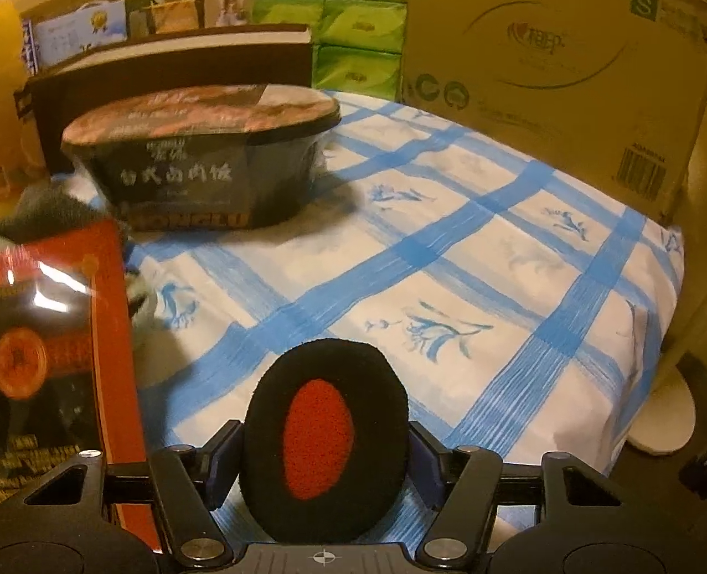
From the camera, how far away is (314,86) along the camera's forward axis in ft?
2.03

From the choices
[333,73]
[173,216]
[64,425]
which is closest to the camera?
[64,425]

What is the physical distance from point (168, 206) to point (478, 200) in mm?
262

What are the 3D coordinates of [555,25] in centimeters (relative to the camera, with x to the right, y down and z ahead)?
(23.2, -30.2, 36.0)

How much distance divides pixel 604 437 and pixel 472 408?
93mm

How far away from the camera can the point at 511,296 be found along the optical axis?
262 millimetres

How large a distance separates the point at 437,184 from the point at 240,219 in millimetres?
188

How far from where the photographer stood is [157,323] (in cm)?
22.0

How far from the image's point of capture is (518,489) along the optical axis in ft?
0.27

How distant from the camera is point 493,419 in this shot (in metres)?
0.19

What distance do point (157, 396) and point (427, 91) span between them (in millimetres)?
531

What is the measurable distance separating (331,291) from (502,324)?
10.7 centimetres

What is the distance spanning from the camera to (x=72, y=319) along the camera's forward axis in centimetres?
15.0

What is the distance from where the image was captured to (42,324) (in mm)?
144

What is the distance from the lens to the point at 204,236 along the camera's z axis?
0.29 meters

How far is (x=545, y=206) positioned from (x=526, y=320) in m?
0.18

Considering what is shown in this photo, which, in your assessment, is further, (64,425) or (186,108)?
(186,108)

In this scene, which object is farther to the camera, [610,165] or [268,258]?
[610,165]

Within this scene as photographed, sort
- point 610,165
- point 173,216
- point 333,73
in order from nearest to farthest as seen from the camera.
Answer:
point 173,216
point 610,165
point 333,73

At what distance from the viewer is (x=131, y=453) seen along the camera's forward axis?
0.456 feet

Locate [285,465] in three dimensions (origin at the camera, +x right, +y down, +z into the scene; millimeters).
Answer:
(-22, 58, 125)

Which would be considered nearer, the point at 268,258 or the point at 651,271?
the point at 268,258

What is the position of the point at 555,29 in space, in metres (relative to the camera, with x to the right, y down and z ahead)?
(0.232, -0.297, 0.363)
